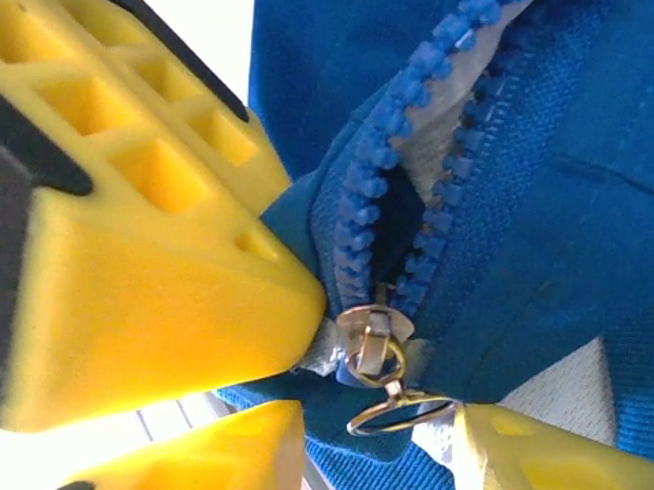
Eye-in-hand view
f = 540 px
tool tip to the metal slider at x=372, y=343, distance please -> Approximately 0.9 in
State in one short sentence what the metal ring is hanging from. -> The metal ring is hanging from the zipper's slider.
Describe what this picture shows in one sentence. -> Yellow gripper fingers are close around the bottom of a partly open zipper on a blue garment, with a metal slider and ring pull.
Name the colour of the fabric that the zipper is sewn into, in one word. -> Blue
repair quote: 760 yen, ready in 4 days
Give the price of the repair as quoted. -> 760 yen
